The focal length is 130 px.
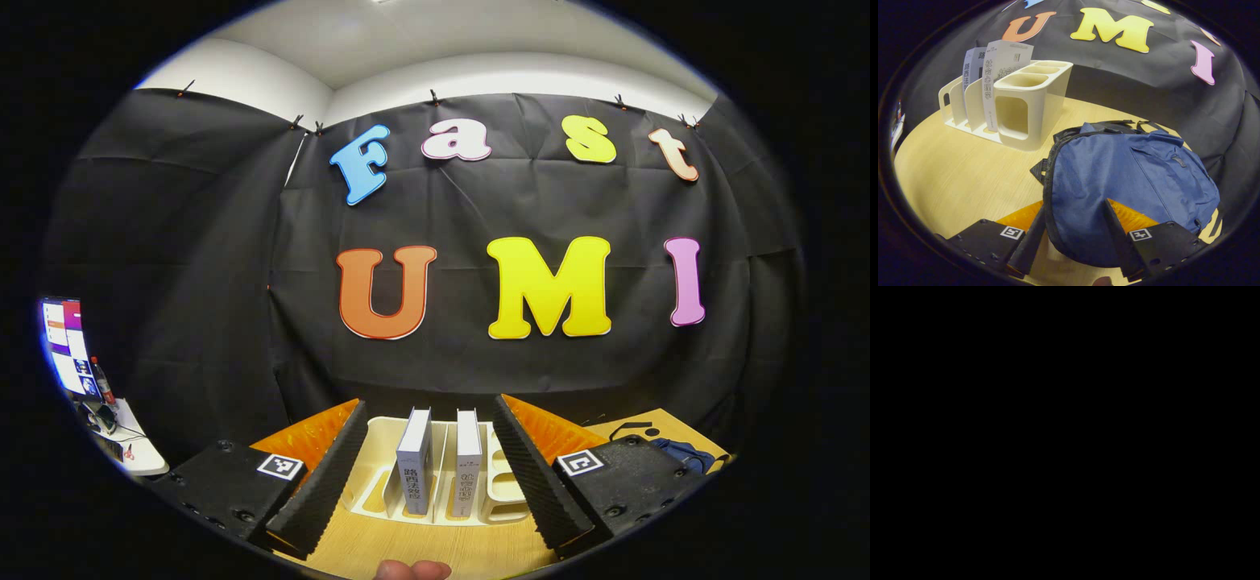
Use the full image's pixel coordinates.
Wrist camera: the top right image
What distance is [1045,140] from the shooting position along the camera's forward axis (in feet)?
1.10

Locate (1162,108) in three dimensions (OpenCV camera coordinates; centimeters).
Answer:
(47.1, -21.5, 52.5)

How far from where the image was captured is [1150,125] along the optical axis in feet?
1.82

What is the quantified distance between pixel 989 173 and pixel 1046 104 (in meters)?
0.19

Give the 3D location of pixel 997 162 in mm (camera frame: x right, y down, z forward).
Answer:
(-155, 43, 253)

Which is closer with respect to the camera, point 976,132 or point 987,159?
point 987,159

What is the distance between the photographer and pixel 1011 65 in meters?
0.25

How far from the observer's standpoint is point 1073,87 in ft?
2.05

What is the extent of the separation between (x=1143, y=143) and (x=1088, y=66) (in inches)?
19.15

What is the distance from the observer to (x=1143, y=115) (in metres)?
0.60

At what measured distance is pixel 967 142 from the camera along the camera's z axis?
28.4cm

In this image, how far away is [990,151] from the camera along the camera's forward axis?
0.28 metres

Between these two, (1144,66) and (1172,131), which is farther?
(1172,131)

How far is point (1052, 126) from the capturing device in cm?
37.4

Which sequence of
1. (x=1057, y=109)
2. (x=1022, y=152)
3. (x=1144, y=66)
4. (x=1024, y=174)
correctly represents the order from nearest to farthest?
1. (x=1024, y=174)
2. (x=1022, y=152)
3. (x=1057, y=109)
4. (x=1144, y=66)

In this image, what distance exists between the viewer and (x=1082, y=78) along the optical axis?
1.873ft

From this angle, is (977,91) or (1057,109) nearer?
(977,91)

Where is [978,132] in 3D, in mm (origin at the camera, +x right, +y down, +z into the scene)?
(-267, -41, 317)

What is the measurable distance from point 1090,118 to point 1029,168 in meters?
0.33

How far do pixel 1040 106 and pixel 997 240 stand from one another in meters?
0.23

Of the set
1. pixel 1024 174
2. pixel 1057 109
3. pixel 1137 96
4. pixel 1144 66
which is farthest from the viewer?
pixel 1137 96

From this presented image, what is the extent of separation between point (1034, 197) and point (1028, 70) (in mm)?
345

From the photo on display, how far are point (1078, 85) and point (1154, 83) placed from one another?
0.37m
